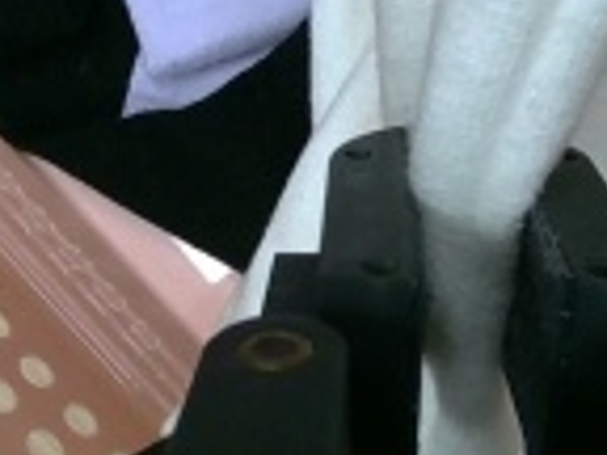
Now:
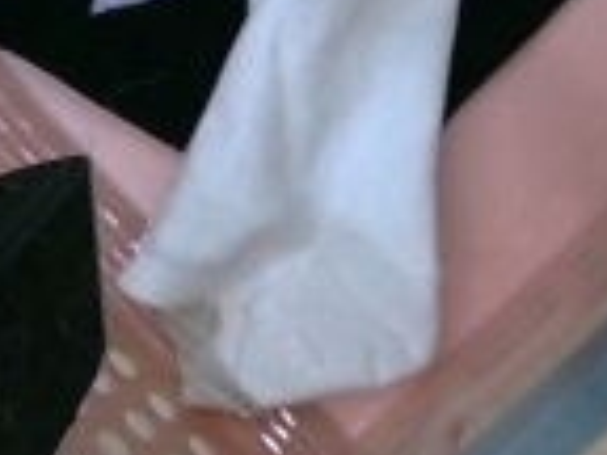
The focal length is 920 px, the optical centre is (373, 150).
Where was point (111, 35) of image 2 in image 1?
[147, 139]
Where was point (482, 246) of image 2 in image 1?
hidden
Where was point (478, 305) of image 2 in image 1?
hidden
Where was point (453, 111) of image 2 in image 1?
hidden
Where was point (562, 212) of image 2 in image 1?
out of view
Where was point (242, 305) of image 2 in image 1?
out of view
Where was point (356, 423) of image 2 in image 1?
out of view
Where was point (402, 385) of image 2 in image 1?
out of view
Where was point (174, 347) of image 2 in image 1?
out of view
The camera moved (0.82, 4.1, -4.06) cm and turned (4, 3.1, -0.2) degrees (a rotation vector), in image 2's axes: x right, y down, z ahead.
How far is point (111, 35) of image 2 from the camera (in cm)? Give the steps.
Same point in image 1: (147, 139)
Lens distortion: small
With the camera's turn undone = (147, 139) rotated by (-4, -3.1, 0.2) degrees = (93, 203)
Disparity in y = 203 − 35 = 168 px
Pixels from centre = 203 − 150 = 53 px
Depth = (focal length × move down − pixels from centre × move ahead) / disparity = (920 × 4.1 − 53 × (-4.06)) / 168 = (3772 − (-215.18)) / 168 = 3987.18 / 168 = 23.7 cm
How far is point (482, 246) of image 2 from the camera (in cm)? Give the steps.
Same point in image 1: hidden, so can't triangulate
Depth ≈ 24.9 cm
